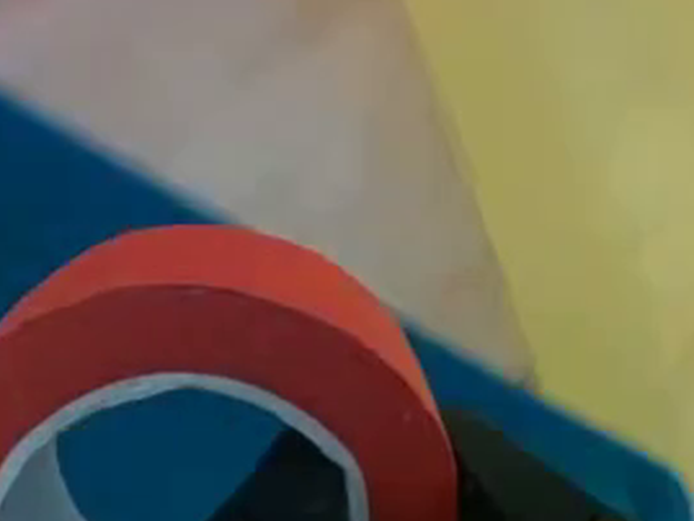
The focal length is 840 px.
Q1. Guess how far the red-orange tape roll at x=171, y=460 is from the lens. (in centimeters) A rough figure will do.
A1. roughly 25 centimeters

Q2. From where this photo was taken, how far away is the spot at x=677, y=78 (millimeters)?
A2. roughly 375 millimeters

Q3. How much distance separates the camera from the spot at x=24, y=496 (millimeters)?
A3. roughly 87 millimeters

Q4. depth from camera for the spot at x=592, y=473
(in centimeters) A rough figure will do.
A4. roughly 27 centimeters

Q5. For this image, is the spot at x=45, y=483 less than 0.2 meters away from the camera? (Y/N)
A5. Y

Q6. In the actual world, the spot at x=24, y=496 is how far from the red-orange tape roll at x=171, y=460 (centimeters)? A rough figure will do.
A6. roughly 16 centimeters

